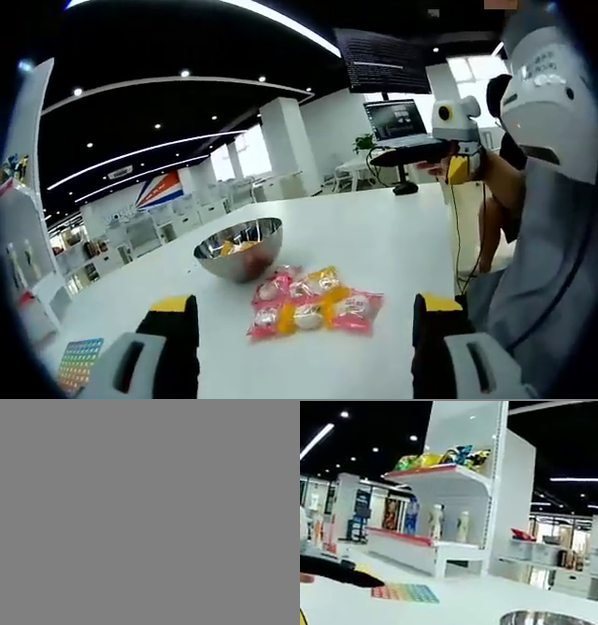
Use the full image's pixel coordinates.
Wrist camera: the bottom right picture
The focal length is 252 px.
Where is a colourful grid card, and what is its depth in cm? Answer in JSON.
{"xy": [406, 593], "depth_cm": 79.7}
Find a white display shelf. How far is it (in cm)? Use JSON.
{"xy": [452, 484], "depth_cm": 139.6}
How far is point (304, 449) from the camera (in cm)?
540.3
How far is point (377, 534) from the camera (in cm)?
156.2
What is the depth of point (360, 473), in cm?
619.4
